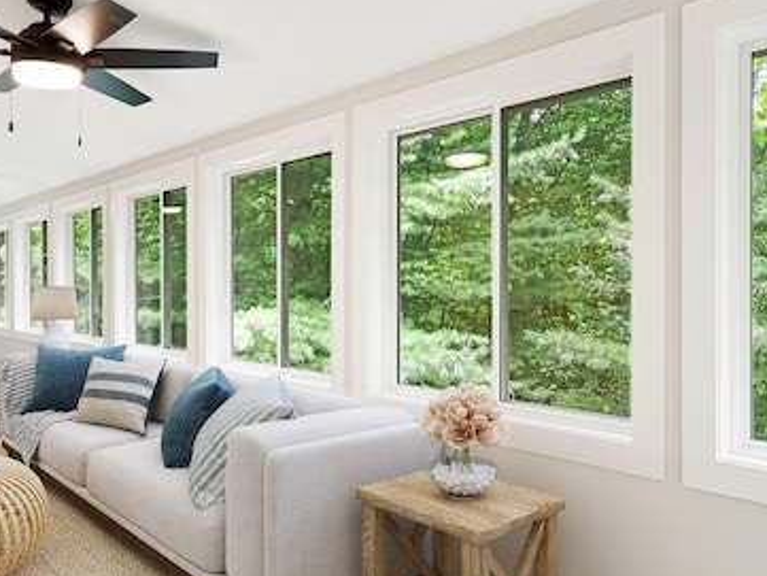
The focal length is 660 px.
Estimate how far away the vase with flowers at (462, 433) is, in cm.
227.9
